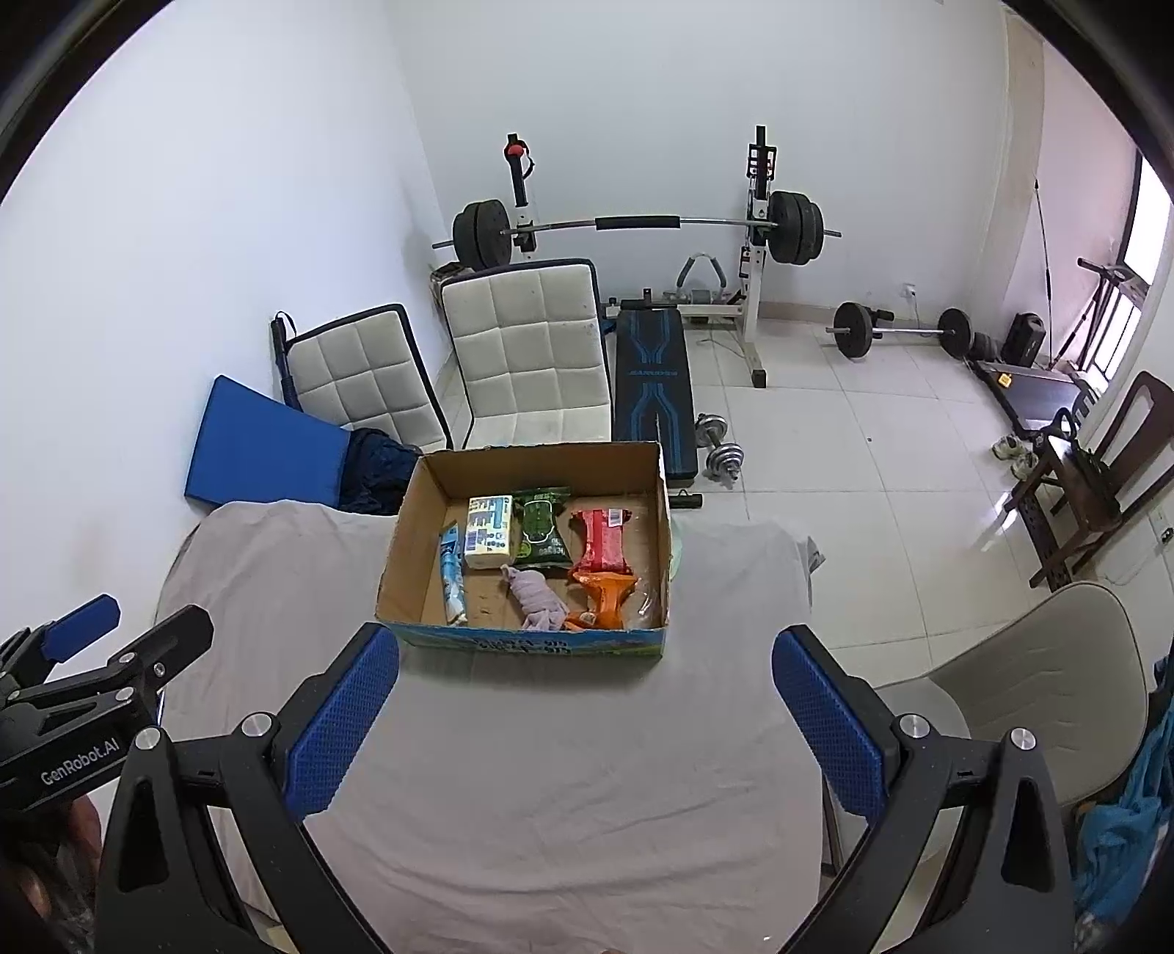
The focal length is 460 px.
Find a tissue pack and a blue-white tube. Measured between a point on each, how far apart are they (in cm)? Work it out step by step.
Tissue pack: at (490, 541), depth: about 55.0 cm
Blue-white tube: at (450, 579), depth: about 54.9 cm
Offset in the image plane: about 7.2 cm
Depth offset = 55.0 - 54.9 = 0.1 cm
Straight-line distance = sqrt(offset in the image plane^2 + depth offset^2) = sqrt(7.2^2 + 0.1^2) = 7.2 cm
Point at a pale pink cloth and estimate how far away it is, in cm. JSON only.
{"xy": [540, 597], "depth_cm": 51.1}
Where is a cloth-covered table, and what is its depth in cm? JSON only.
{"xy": [558, 771], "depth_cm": 42.5}
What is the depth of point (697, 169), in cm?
146.9
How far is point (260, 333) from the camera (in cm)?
84.7
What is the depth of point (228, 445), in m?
0.739
